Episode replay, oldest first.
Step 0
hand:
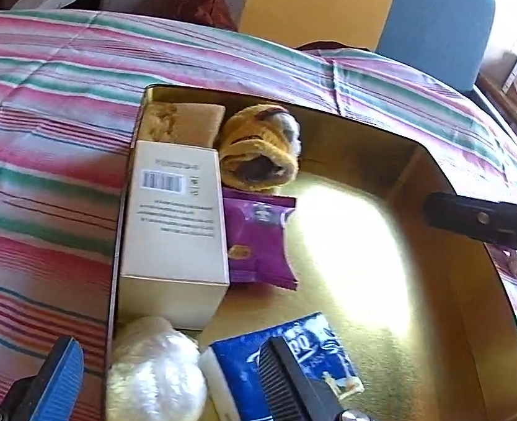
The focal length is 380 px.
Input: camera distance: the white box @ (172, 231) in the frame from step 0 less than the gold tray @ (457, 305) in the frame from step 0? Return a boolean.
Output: true
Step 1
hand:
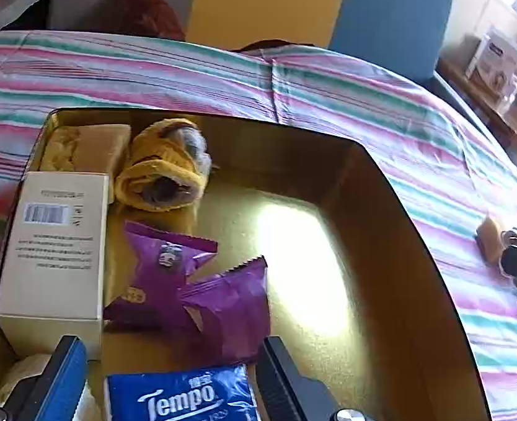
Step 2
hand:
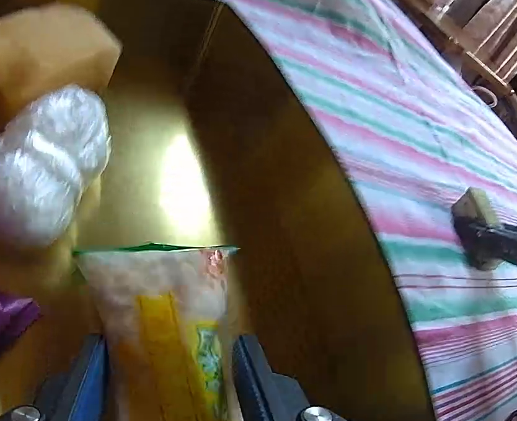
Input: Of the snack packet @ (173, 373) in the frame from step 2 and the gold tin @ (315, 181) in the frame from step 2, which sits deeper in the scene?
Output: The gold tin is further away.
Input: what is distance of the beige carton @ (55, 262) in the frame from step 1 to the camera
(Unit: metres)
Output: Close to 0.162 m.
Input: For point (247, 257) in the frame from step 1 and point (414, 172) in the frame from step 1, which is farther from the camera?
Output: That's point (414, 172) in the frame from step 1.
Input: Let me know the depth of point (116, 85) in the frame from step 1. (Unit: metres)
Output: I'd estimate 0.391 m.
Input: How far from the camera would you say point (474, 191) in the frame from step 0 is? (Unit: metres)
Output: I'd estimate 0.489 m.
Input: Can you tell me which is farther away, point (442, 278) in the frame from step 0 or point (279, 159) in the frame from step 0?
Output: Point (442, 278) in the frame from step 0 lies farther out.
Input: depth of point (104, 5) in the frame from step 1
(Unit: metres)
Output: About 0.824 m.
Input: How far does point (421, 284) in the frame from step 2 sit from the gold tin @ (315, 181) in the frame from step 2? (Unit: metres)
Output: I get 0.127 m.
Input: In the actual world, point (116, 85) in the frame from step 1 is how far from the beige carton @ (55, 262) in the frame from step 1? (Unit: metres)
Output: I get 0.290 m.
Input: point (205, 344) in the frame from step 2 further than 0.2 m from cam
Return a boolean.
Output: false
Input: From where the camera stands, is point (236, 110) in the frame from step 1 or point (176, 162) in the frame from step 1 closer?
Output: It's point (176, 162) in the frame from step 1.
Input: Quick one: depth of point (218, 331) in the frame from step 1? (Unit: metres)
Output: Its depth is about 0.184 m.
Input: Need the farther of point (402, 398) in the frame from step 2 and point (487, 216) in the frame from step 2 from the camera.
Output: Farther: point (487, 216) in the frame from step 2
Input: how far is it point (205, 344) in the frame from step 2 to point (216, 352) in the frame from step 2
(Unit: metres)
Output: Straight line: 0.004 m.
